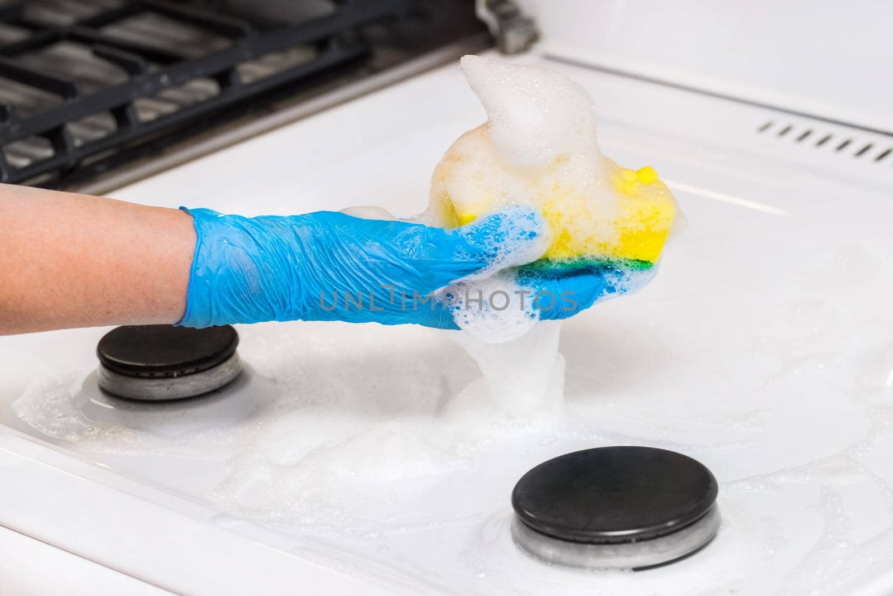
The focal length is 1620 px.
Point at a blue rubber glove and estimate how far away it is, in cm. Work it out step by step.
Position in the image: (360, 268)
Edges: (192, 272), (596, 272)
Size in the image = 596 − 192 = 404 px
Physical size ≈ 21.3 cm
Depth = focal length × physical size / size in the image = 1620 × 21.3 / 404 = 85.4 cm
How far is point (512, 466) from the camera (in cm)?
89.7
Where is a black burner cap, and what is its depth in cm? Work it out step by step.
Position in the image: (614, 494)
Edges: (512, 501), (715, 489)
Size in the image = √((715 − 512)² + (501 − 489)²) = 203 px
Physical size ≈ 9.8 cm
Depth = focal length × physical size / size in the image = 1620 × 9.8 / 203 = 78.2 cm
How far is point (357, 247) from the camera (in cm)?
85.4
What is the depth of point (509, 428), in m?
0.926
